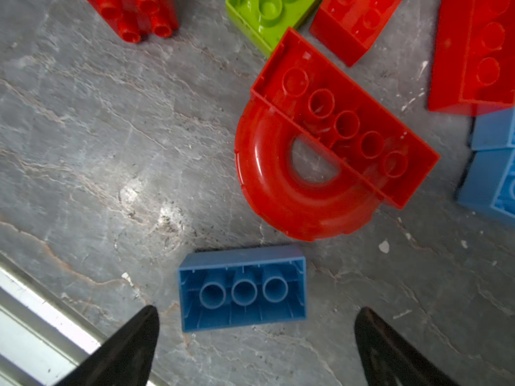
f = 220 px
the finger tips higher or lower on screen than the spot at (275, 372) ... Higher
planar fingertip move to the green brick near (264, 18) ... Right 0.4 cm, up 11.2 cm
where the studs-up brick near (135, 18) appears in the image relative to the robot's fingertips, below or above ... Above
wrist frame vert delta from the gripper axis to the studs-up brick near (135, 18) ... Up 11.1 cm
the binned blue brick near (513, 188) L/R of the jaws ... Right
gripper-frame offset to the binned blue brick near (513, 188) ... Right 14.0 cm, up 3.7 cm, forward 4.3 cm
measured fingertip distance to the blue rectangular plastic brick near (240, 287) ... 2.2 cm
